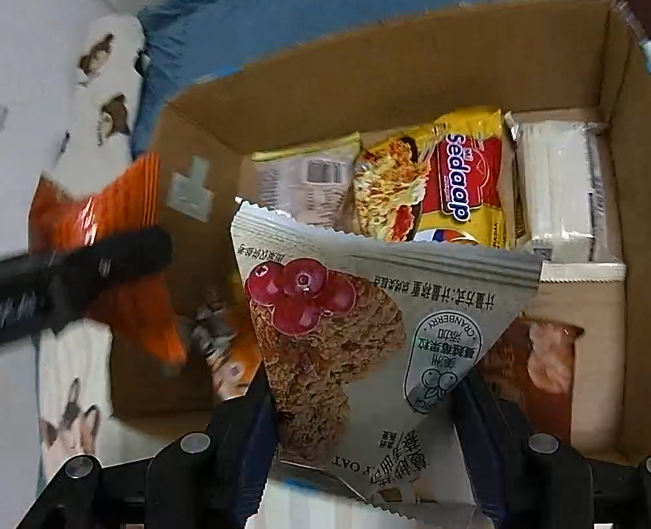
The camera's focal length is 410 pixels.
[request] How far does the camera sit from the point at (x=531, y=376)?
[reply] about 17.8 cm
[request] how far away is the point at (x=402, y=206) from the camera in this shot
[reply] about 23.2 cm
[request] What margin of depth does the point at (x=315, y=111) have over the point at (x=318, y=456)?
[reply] about 14.4 cm
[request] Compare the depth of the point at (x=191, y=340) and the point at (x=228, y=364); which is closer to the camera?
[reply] the point at (x=228, y=364)
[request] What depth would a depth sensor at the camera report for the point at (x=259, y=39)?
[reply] about 95.4 cm
